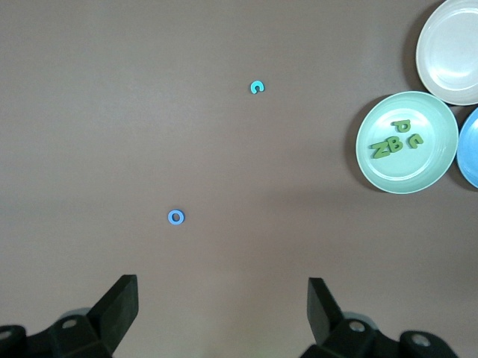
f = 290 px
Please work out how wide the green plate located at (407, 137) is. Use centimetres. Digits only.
19.7
